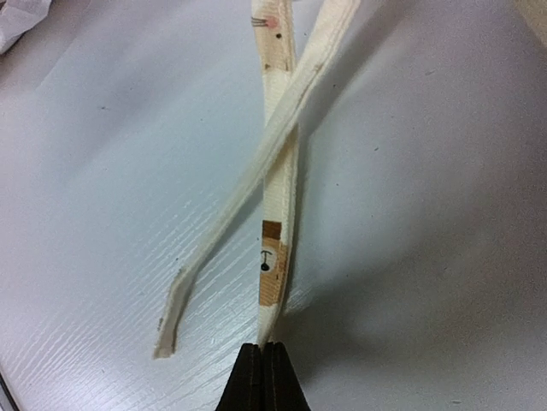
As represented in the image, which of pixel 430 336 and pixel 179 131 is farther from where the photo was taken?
pixel 179 131

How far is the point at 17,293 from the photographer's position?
0.14 metres

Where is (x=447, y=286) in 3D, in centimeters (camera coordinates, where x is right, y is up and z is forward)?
(6.4, -2.9, 8.9)

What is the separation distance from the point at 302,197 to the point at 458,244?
60 millimetres

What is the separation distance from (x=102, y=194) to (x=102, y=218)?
0.038 ft

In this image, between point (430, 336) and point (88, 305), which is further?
point (88, 305)

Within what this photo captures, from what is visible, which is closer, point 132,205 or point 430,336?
point 430,336

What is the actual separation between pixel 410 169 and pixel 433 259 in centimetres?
3.3

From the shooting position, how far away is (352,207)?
10.0 centimetres

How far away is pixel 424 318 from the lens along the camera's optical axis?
0.292 ft

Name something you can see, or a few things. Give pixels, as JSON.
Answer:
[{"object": "cream fabric tie", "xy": [275, 258]}]

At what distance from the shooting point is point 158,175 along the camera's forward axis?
0.12 m

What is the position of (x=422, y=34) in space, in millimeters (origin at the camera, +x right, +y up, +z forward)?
(67, 74, 101)

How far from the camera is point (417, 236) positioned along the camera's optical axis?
93mm

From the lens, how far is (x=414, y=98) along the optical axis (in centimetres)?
9.9

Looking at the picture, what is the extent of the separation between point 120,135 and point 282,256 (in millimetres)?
96

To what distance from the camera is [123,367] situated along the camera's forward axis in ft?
0.37

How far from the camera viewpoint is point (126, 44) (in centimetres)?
13.6
